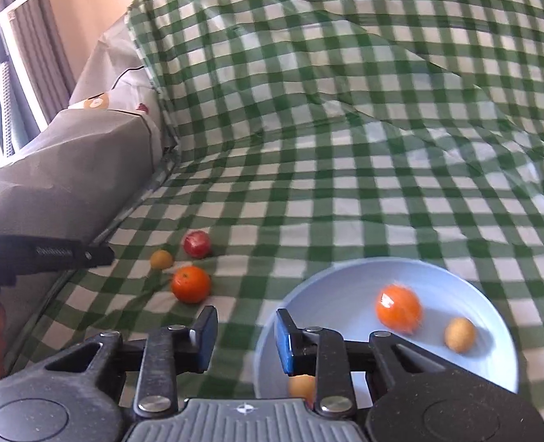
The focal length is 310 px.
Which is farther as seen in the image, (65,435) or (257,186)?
(257,186)

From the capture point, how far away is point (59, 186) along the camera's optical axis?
1.072ft

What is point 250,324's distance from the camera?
0.266 meters

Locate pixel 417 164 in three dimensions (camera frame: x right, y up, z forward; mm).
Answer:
(230, 92, 443)

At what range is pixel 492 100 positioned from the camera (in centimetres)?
43.5

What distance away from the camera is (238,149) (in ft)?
1.847

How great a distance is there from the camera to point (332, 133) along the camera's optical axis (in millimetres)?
513

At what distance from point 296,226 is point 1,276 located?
0.310m

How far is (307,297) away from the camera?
0.254 m

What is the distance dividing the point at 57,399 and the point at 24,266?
0.475ft

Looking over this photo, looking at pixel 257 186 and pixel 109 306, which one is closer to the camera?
pixel 109 306

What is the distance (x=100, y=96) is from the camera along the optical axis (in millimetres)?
564

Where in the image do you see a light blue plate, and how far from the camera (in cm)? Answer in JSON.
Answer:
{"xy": [351, 279], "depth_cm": 26.6}

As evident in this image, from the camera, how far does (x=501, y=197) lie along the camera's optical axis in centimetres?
34.9

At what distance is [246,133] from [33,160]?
0.384 meters

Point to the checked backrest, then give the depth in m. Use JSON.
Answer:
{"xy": [332, 70], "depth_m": 0.513}

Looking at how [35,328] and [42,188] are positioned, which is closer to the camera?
[35,328]

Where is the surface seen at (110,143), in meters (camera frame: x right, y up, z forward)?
(-0.244, 0.124, 0.417)

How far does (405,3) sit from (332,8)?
146mm
